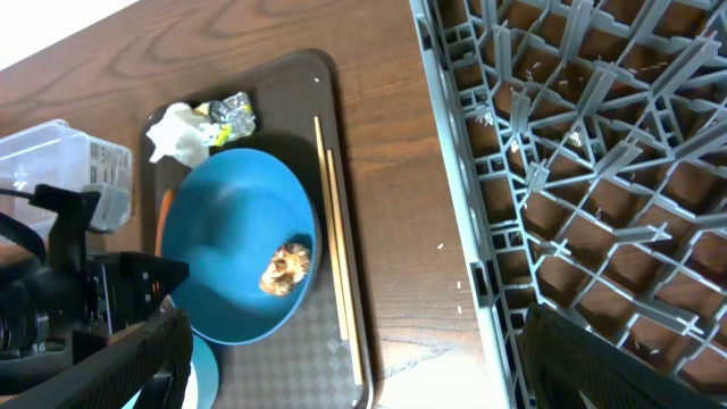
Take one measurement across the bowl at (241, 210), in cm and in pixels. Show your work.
Physical span ≈ 20.5 cm
Edges: (221, 152), (261, 339)
Span in pixels = √((261 − 221)² + (339 − 152)²) = 191 px
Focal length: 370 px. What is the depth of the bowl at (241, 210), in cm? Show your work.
Depth = focal length × physical span / span in pixels = 370 × 20.5 / 191 = 39.7 cm
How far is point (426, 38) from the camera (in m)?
0.278
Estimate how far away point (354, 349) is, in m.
0.360
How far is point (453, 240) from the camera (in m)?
0.347
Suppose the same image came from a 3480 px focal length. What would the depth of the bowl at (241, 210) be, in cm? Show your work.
Depth = focal length × physical span / span in pixels = 3480 × 20.5 / 191 = 373.5 cm
